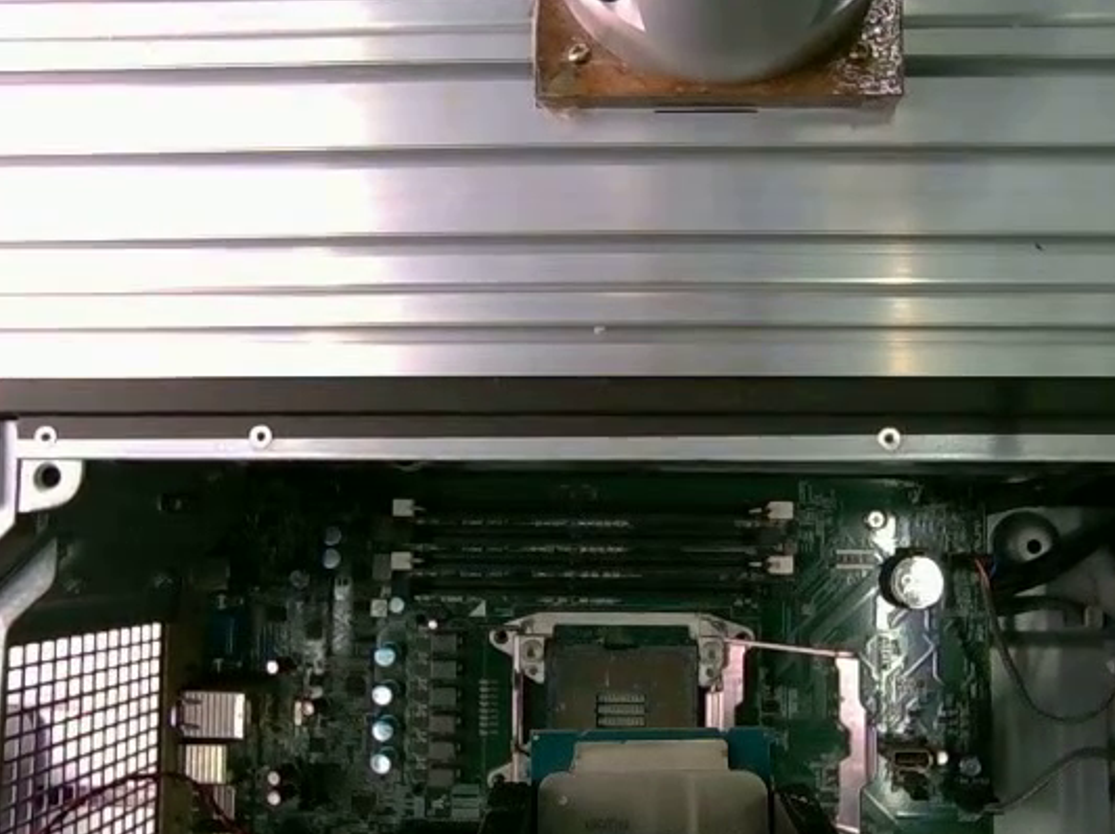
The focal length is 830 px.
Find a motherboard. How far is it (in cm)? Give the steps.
Position in the image: (415, 617)
Opposite edges: (191, 679), (988, 693)
Size in pixels = sqrt((988 - 191)**2 + (693 - 679)**2) = 797 px
Physical size ~ 30.5 cm
Distance from the camera = focal length * physical size / size in pixels = 830 * 30.5 / 797 = 31.8 cm
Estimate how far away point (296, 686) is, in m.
0.327
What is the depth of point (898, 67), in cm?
35.2
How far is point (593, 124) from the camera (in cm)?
36.4
